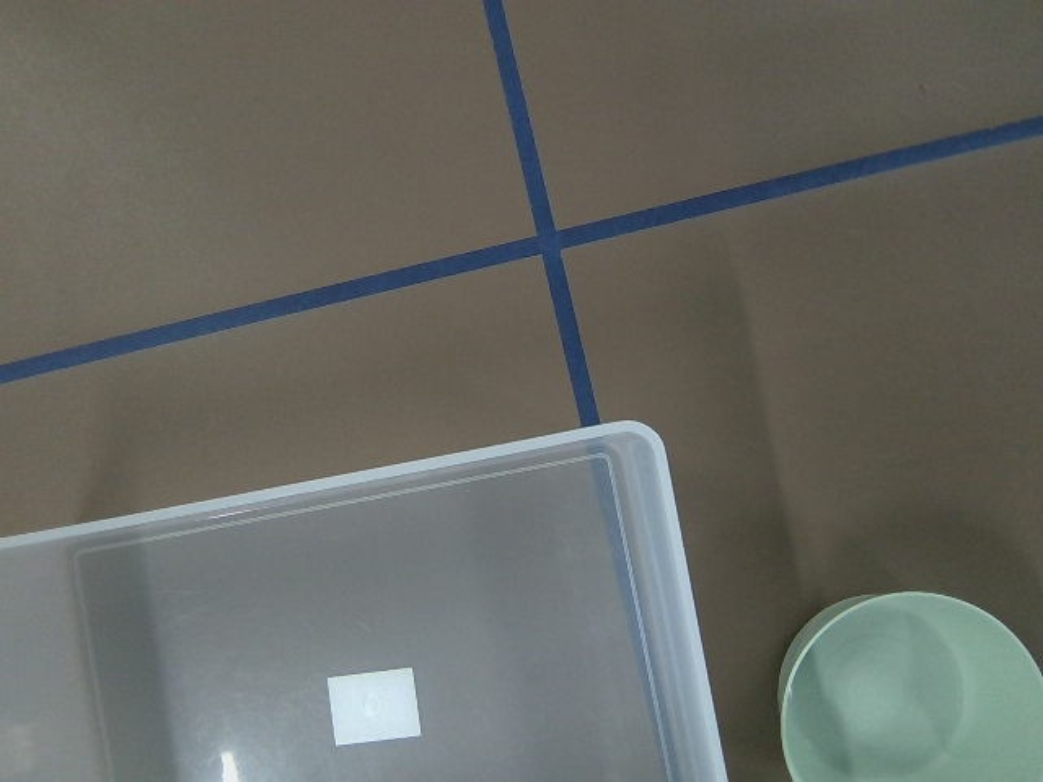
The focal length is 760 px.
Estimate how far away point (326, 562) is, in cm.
39.4
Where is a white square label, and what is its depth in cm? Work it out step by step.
Location: (372, 706)
Edge pixels: (332, 712), (416, 702)
Size in the image = √((416 − 332)² + (712 − 702)²) = 85 px
Real size ≈ 4.4 cm
Distance from the camera = focal length × real size / size in the image = 760 × 4.4 / 85 = 39.3 cm
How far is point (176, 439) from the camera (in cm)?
40.2
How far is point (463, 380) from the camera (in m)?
0.395
